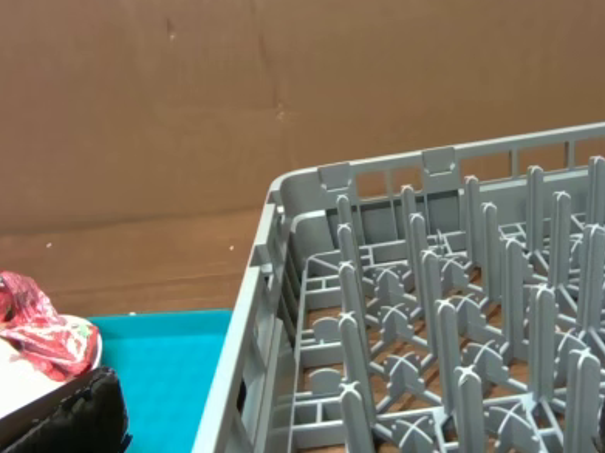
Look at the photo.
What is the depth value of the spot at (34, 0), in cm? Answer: Roughly 59.6 cm from the viewpoint.
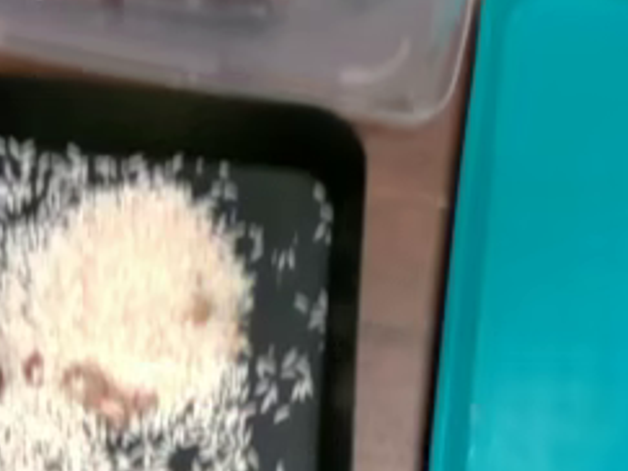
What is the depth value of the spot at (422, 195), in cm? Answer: Roughly 37.3 cm from the viewpoint.
